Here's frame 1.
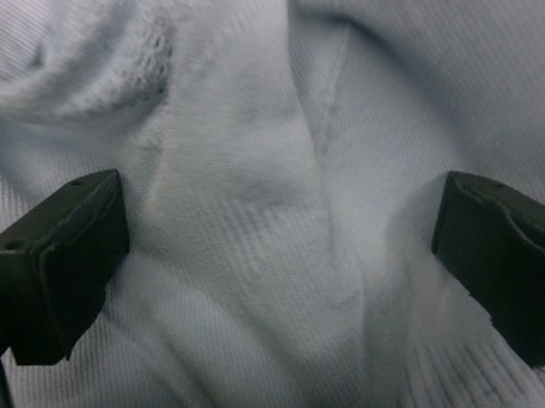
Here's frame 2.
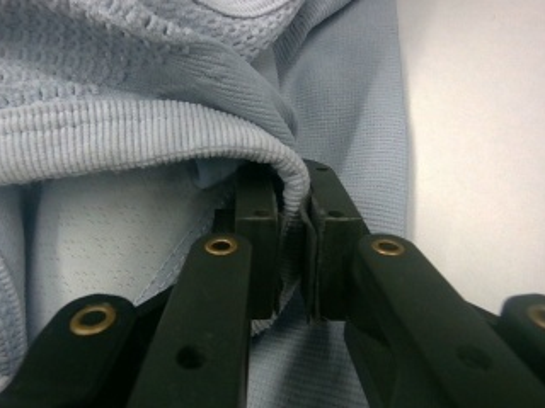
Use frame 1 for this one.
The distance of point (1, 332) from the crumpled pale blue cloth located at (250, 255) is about 5.4 cm.
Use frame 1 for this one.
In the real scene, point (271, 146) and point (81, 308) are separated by 5.7 cm, point to point.
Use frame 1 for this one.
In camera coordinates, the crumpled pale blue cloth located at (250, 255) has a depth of 9.5 cm.
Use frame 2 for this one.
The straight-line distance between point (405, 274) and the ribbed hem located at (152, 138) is 6.2 cm.
